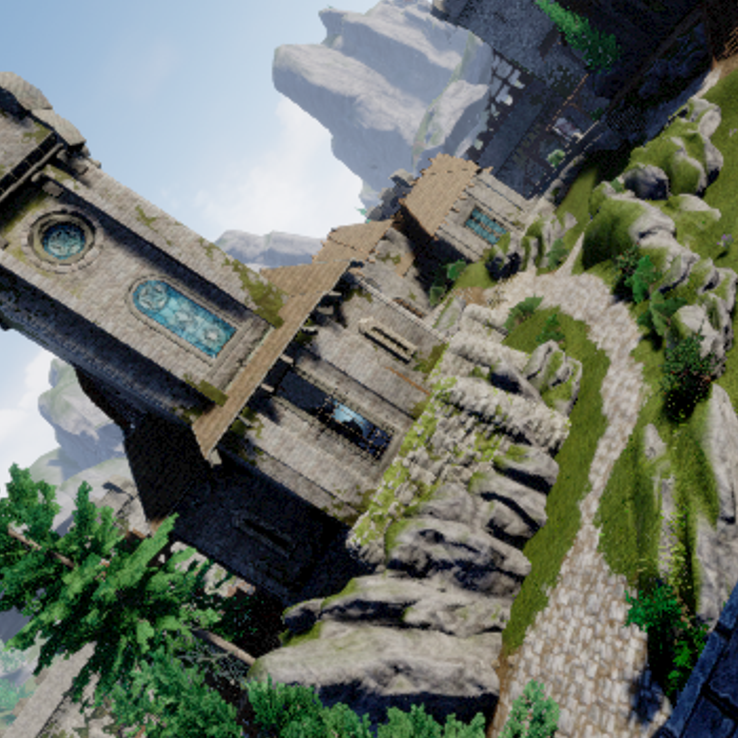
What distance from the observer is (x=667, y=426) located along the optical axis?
66.9 feet

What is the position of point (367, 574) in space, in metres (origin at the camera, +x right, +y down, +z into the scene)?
(0.21, 6.98, 25.69)

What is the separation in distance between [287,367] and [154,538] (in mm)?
6833

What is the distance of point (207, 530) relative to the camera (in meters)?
27.6

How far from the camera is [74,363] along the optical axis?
28.2 meters

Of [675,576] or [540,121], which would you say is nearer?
[675,576]

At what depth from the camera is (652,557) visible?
16620 mm

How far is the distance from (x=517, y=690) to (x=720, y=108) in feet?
99.0

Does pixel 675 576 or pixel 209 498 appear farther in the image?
pixel 209 498

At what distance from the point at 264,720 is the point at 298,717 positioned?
60 centimetres

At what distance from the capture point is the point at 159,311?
84.3ft

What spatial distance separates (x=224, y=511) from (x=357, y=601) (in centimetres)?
699

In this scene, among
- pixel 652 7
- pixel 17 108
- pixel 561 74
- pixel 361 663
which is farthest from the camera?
pixel 561 74

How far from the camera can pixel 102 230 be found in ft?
83.8

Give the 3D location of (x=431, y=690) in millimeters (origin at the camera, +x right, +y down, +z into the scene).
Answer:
(2028, 9054, 21393)

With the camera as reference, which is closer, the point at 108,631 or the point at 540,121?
the point at 108,631

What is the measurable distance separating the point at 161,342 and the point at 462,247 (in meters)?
28.1

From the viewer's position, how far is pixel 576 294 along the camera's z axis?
32651mm

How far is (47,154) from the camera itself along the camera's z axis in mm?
25345

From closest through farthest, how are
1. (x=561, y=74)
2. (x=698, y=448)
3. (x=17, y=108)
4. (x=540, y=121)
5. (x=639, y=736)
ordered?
1. (x=639, y=736)
2. (x=698, y=448)
3. (x=17, y=108)
4. (x=561, y=74)
5. (x=540, y=121)

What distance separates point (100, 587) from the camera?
21170mm

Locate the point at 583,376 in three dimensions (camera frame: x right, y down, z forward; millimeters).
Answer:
(8993, 215, 27523)

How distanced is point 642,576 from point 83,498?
16289mm
